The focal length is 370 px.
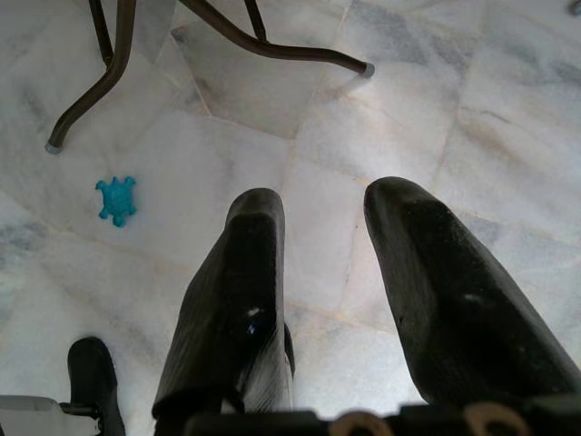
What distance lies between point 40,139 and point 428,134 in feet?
2.47

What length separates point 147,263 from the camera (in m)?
0.66

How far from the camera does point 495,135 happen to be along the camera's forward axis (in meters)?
0.70

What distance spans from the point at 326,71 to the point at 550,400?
718mm

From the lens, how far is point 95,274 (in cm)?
65.5

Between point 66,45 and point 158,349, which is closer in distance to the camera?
point 158,349

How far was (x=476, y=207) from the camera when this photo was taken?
0.68 m

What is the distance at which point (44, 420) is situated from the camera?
1.417 ft

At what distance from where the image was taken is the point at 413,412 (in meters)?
0.08

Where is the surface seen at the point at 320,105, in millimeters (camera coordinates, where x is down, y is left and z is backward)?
(-215, -62, -711)

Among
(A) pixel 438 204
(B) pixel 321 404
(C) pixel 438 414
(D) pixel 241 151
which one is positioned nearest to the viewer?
(C) pixel 438 414

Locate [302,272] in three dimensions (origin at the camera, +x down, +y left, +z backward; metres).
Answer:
(0.100, -0.025, -0.652)

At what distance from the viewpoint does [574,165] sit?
2.269 feet

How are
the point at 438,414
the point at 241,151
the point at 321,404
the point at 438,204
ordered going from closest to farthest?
the point at 438,414
the point at 438,204
the point at 321,404
the point at 241,151

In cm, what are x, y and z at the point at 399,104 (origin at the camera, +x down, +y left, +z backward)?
(-22.0, -21.8, -71.3)

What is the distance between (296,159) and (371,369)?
396 millimetres

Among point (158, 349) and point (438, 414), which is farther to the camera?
point (158, 349)

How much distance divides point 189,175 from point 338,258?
12.43 inches

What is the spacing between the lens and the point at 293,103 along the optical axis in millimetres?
712

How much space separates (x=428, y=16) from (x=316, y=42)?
241 millimetres

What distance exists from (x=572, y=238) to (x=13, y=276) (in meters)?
1.02

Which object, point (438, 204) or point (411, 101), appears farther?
point (411, 101)

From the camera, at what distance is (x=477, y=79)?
0.72 metres
